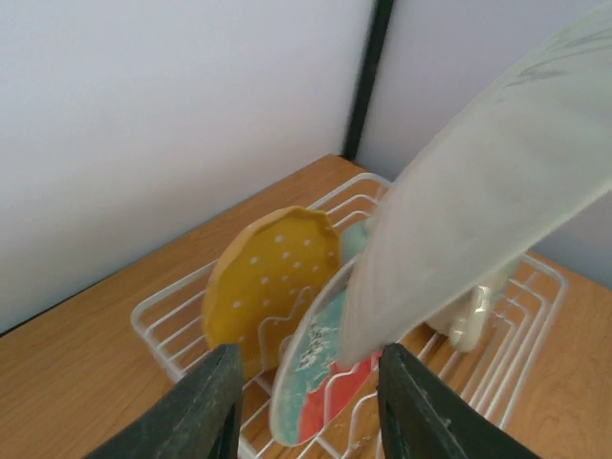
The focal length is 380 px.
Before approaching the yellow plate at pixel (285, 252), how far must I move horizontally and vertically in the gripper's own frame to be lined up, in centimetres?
The in-plane displacement from the gripper axis to the yellow plate at pixel (285, 252) amounts to 2.3 centimetres left and 11.7 centimetres down.
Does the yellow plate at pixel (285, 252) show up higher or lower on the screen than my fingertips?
The yellow plate at pixel (285, 252) is higher in the frame.
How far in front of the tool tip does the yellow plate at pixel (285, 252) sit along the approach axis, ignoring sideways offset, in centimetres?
To be level with the yellow plate at pixel (285, 252), the gripper must still advance 28.1 centimetres.
